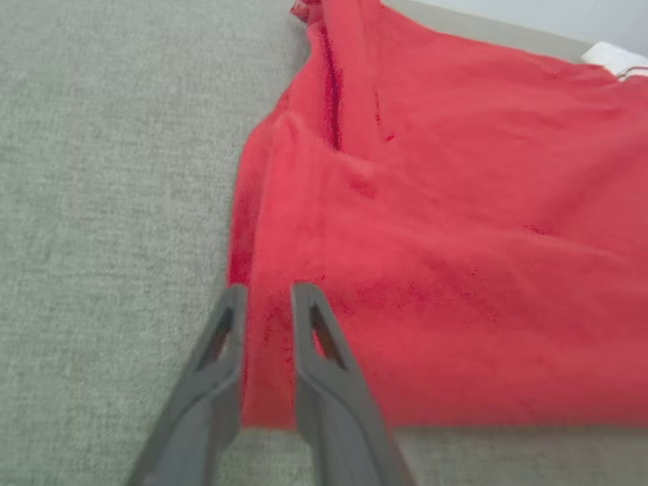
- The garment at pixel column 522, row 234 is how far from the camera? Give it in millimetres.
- About 180 mm.
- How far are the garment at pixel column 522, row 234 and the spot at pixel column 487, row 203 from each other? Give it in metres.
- About 0.028 m.
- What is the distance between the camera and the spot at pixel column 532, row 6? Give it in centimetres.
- About 65.1 cm.
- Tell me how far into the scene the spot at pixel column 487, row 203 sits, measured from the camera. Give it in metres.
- About 0.204 m.
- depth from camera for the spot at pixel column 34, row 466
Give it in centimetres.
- About 10.2 cm.
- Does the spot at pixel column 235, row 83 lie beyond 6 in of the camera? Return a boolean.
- True
